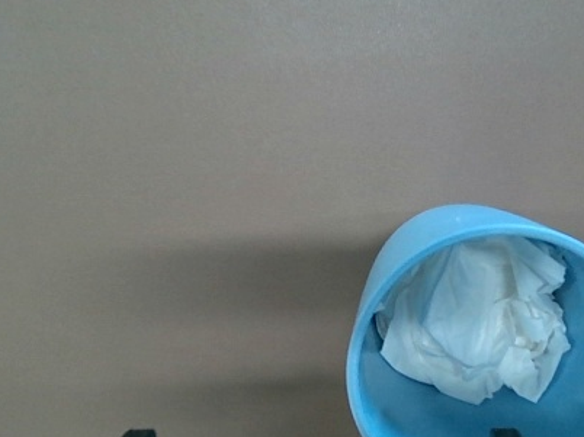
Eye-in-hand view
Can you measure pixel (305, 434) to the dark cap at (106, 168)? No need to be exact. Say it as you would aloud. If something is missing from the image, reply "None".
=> None
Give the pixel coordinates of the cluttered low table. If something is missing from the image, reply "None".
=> None
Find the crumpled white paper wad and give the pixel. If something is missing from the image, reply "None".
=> (480, 317)
